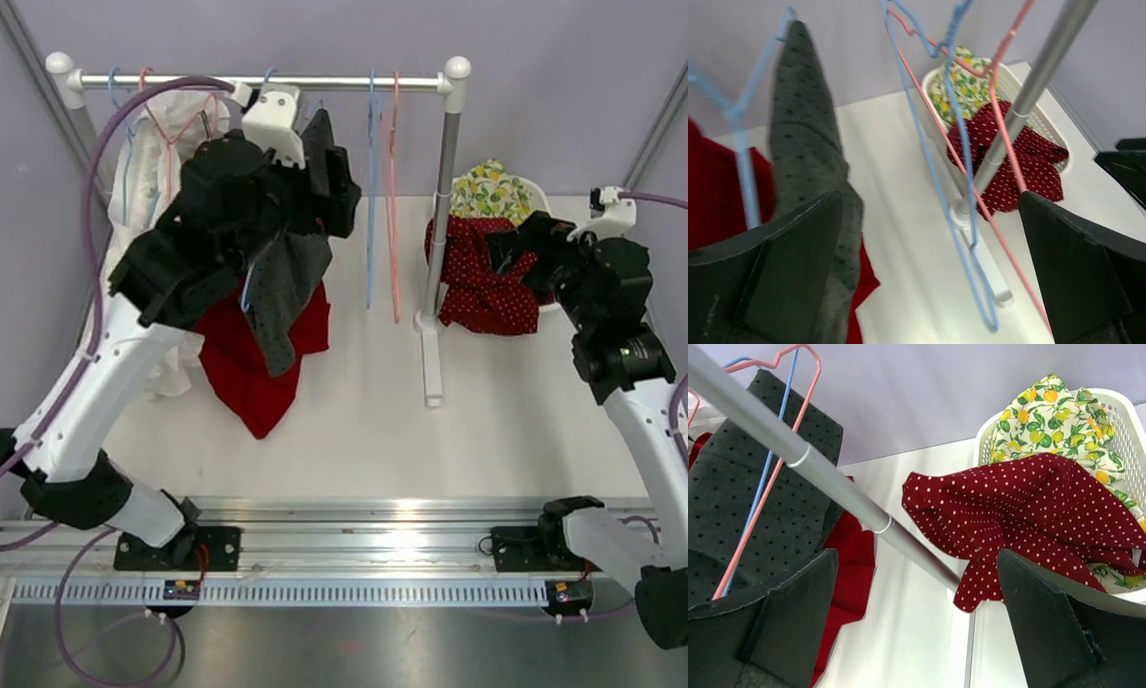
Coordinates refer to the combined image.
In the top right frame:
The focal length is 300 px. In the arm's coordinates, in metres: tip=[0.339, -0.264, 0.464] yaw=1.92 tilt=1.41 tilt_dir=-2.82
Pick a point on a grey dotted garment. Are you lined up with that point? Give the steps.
Grey dotted garment: at (805, 142)
Spot straight below the gripper: (894, 302)
Error right in the picture ≈ -0.107 m
Error up in the picture ≈ 0.101 m
Picture right, in the arm's axes = (cos(yaw), sin(yaw)) = (cos(1.92), sin(1.92)) = (-0.342, 0.940)
Picture up, in the arm's axes = (-sin(yaw), cos(yaw)) = (-0.940, -0.342)
Move = error right · picture right + error up · picture up = -0.107 · (-0.342, 0.940) + 0.101 · (-0.940, -0.342) = (-0.058, -0.135) m
Goal = tip + move = (0.339, -0.264) + (-0.058, -0.135) = (0.281, -0.399) m
Distance to move = √((-0.058)² + (-0.135)²) = 0.147 m
Lined up (within 0.02 m)? 0.147 ≥ 0.02, so no
